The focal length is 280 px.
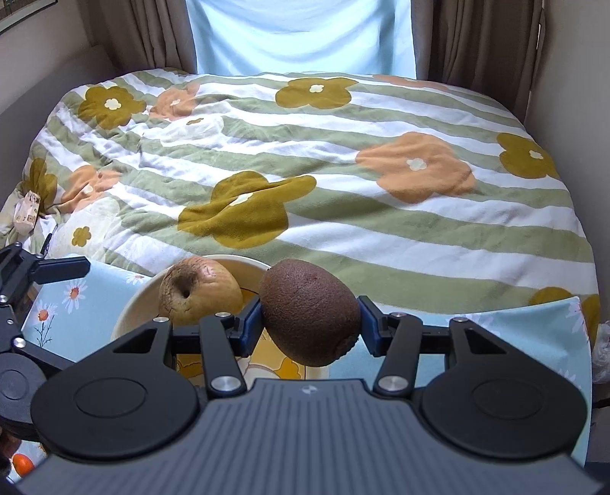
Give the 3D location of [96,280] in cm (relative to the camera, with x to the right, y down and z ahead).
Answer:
(-27.2, 5.8, 28.8)

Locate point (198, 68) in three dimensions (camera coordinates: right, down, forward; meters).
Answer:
(-0.617, -0.941, 1.315)

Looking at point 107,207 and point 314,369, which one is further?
point 107,207

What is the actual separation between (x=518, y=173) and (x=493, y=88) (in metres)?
0.643

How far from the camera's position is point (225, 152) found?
2.422 feet

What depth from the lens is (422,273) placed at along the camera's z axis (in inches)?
17.92

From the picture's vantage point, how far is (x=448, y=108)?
0.781 metres

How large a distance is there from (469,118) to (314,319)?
0.914m

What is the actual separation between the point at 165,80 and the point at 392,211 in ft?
4.069

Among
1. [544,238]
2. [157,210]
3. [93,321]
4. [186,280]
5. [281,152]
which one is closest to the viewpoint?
[186,280]

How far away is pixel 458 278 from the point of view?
0.434 metres

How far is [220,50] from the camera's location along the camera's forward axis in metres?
1.220

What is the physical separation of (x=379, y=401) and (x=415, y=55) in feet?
4.444

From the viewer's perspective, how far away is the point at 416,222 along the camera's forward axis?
1.721 ft

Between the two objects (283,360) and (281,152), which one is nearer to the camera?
(283,360)

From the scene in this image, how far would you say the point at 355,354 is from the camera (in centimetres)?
21.8

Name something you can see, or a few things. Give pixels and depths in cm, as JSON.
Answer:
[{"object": "kiwi", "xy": [311, 312], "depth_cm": 11.6}]

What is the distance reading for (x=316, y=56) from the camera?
3.840 ft
